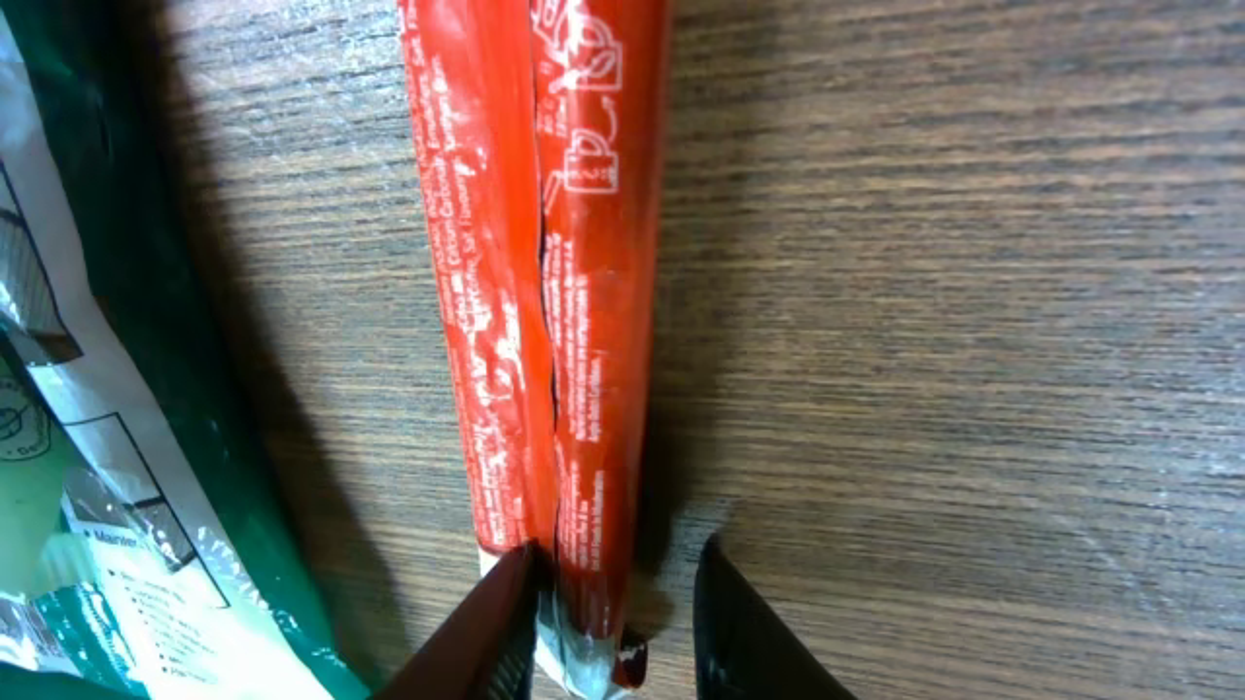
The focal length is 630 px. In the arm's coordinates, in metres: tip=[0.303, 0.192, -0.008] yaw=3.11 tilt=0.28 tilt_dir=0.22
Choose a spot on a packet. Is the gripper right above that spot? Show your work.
Packet: at (162, 603)
Going straight down, the gripper lands at: (614, 579)
Gap right in the picture ≈ -0.091 m
Gap up in the picture ≈ -0.027 m
Picture right, in the arm's axes = (cos(yaw), sin(yaw)) = (cos(3.11), sin(3.11)) = (-1.000, 0.032)
Picture up, in the arm's axes = (-sin(yaw), cos(yaw)) = (-0.032, -1.000)
Move = gap right × picture right + gap up × picture up = -0.091 × (-1.000, 0.032) + (-0.027) × (-0.032, -1.000) = (0.092, 0.024) m
New position = tip + move = (0.303, 0.192) + (0.092, 0.024) = (0.395, 0.216) m
Distance to move = √(0.092² + 0.024²) = 0.095 m
Lined up (within 0.02 m)? 0.095 ≥ 0.02, so no
